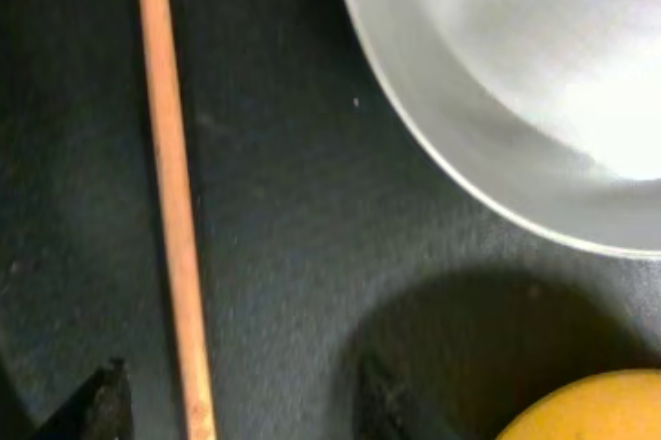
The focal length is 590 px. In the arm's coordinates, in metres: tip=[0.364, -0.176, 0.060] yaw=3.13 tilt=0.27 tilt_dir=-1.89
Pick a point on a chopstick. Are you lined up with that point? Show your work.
Chopstick: pixel (170, 179)
Spot straight below the gripper: (224, 258)
Error right in the picture ≈ -0.014 m
Error up in the picture ≈ 0.022 m
Picture right, in the arm's axes = (cos(yaw), sin(yaw)) = (cos(3.13), sin(3.13)) = (-1.000, 0.012)
Picture up, in the arm's axes = (-sin(yaw), cos(yaw)) = (-0.012, -1.000)
Move = error right × picture right + error up × picture up = -0.014 × (-1.000, 0.012) + 0.022 × (-0.012, -1.000) = (0.014, -0.022) m
New position = tip + move = (0.364, -0.176) + (0.014, -0.022) = (0.378, -0.198) m
Distance to move = √(0.014² + (-0.022)²) = 0.026 m
Lined up (within 0.02 m)? 0.026 ≥ 0.02, so no
